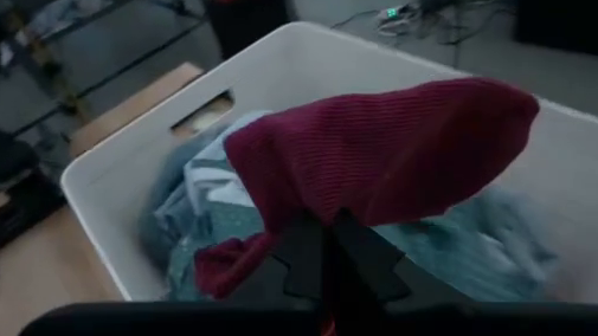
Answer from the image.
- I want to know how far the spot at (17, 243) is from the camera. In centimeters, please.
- 60.2 centimeters
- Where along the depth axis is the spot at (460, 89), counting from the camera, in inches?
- 4.5 inches
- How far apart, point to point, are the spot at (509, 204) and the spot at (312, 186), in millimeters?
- 236 millimeters
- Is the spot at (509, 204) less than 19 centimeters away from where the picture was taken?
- no
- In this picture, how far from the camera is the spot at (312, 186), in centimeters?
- 10.8 centimeters
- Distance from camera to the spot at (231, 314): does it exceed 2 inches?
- no
